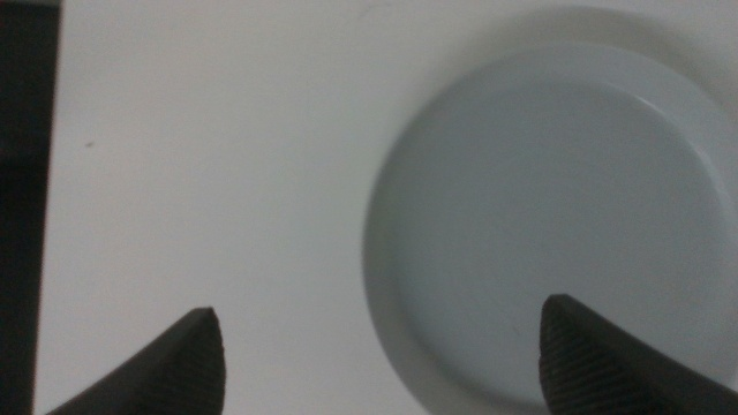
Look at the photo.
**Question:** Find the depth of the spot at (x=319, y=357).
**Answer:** 24.1 centimeters.

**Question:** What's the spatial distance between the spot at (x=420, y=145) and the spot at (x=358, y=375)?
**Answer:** 10.9 centimeters.

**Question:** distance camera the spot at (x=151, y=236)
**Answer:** 23.9 centimeters.

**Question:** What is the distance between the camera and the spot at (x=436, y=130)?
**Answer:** 23.4 centimeters.

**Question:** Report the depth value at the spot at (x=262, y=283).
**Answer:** 24.0 centimeters.

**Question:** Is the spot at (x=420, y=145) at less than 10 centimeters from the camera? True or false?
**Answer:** False.

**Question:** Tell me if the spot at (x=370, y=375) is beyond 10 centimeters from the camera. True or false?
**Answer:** True.

